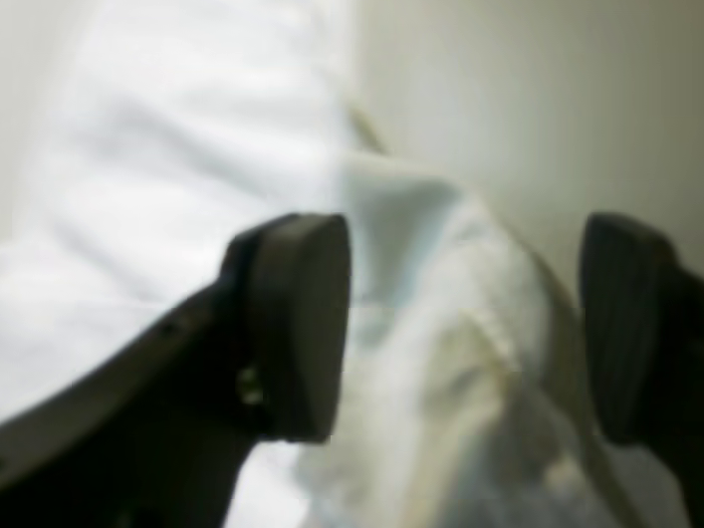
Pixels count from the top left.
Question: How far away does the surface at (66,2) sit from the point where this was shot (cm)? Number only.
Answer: 32.5

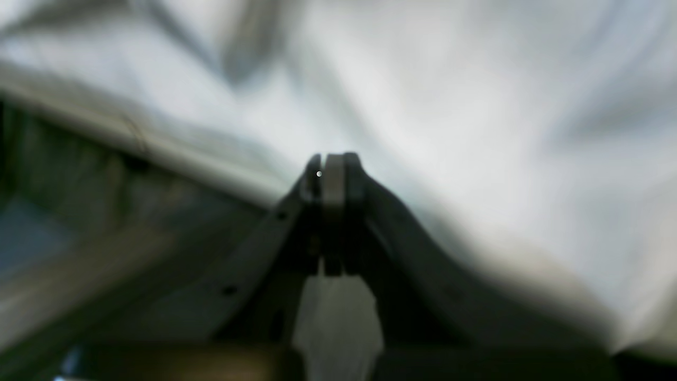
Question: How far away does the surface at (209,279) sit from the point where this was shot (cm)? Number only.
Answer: 6.2

